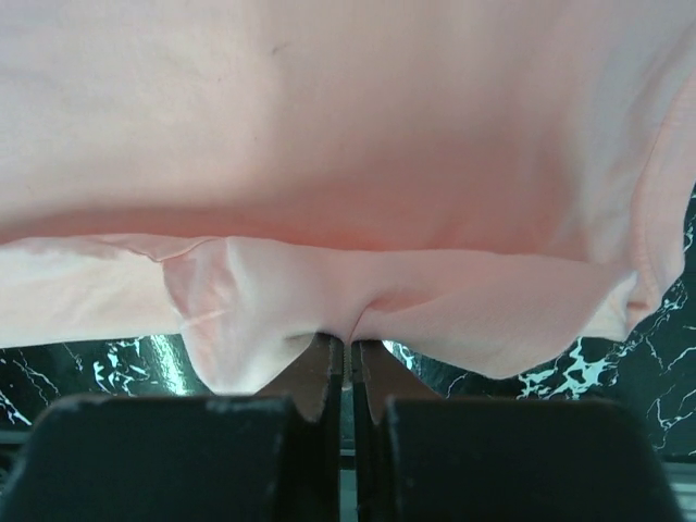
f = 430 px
Is point 477,338 farther from the camera than point 45,106, or is it the other way around?
Answer: It's point 45,106.
So how far away from us is point 89,146 in this picture?
Answer: 9.1 inches from the camera.
Please report the distance between the lens and point 322,56.
Answer: Close to 7.9 inches.
Can you tell if point 121,343 is more than 5.1 inches away from the camera?
Answer: Yes.
Taking depth into account, what's the distance between point 604,87 and point 197,179?
Answer: Looks like 8.5 inches.
Okay, how far behind point 604,87 does point 197,179 sit?
Answer: Just about 1.5 inches.
Tell me how far it is between point 322,56 and point 477,338.
Answer: It comes to 5.9 inches.
If you measured straight from point 89,146 to point 45,106 with a ruler, what would you get?
Answer: About 1.1 inches.
